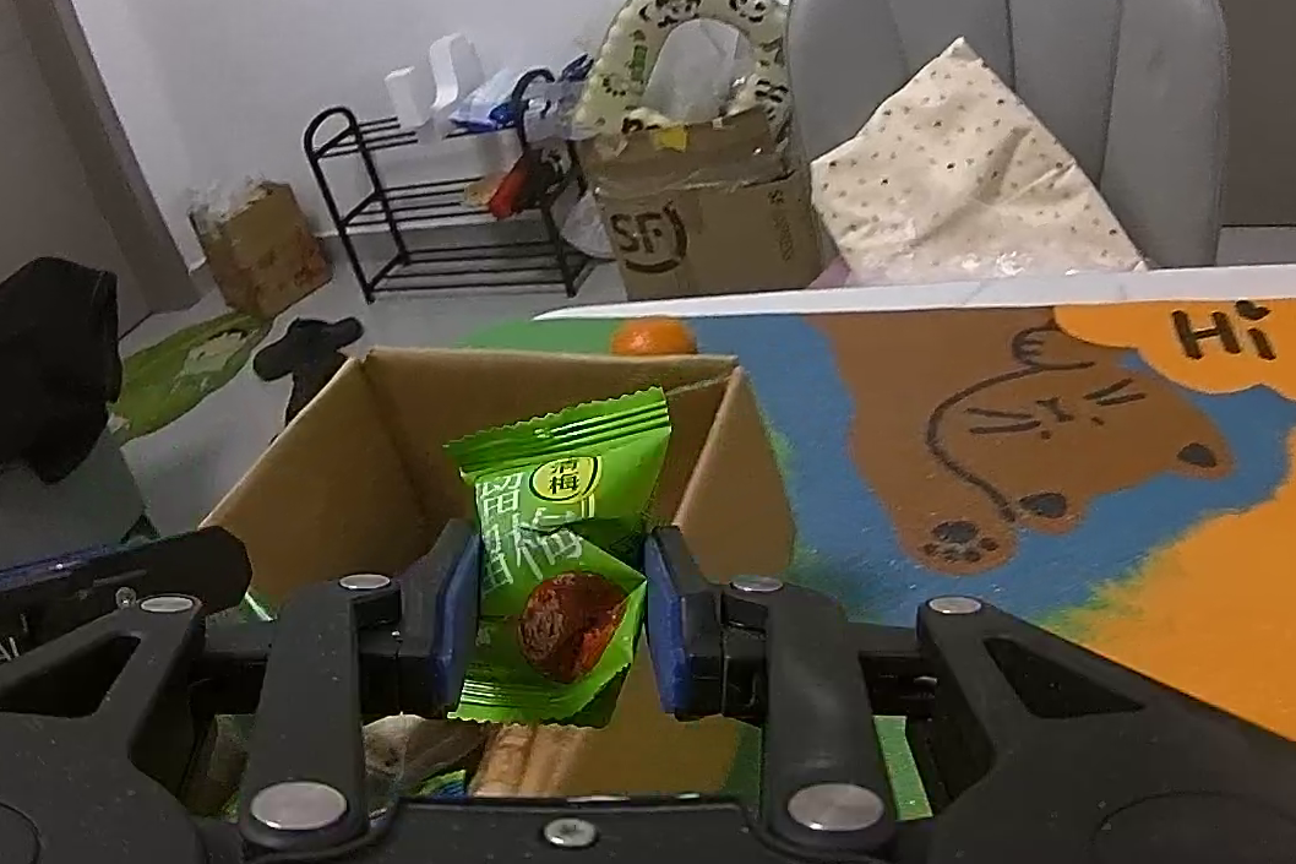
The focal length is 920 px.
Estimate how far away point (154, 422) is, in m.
2.201
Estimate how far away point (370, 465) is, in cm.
35.6
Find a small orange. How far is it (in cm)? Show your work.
Location: (648, 331)
Endpoints: (611, 337), (692, 335)
Span in the image = √((692 − 611)² + (337 − 335)²) = 81 px
Real span ≈ 4.0 cm
Distance = focal length × real span ÷ span in the image = 920 × 4.0 ÷ 81 = 45.4 cm
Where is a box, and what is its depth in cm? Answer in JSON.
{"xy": [260, 254], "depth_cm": 246.9}
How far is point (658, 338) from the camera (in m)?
0.448
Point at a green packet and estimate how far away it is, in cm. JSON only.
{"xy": [559, 487], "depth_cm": 14.3}
